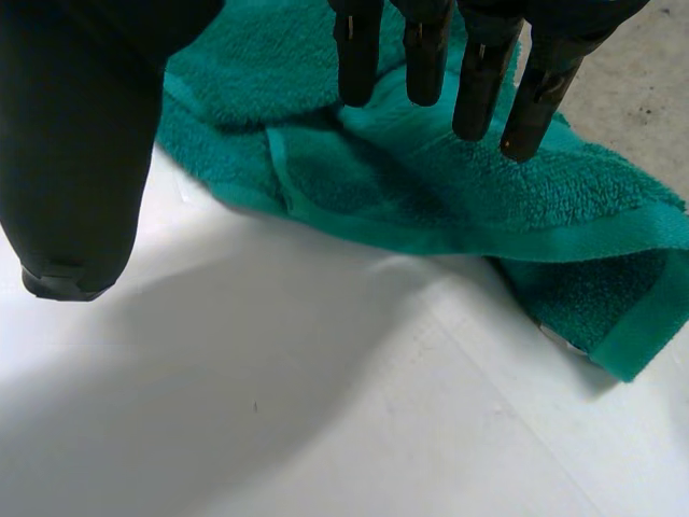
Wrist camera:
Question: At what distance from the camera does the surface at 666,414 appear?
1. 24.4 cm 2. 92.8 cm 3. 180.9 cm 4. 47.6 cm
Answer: 1.

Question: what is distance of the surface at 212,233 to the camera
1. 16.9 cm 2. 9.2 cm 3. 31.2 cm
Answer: 1.

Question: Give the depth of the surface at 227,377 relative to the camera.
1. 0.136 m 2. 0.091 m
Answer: 1.

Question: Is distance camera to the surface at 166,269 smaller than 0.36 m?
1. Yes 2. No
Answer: 1.

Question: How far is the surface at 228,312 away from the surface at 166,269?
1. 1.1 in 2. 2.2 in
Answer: 1.

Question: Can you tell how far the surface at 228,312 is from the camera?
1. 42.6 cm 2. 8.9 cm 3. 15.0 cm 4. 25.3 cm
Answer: 3.

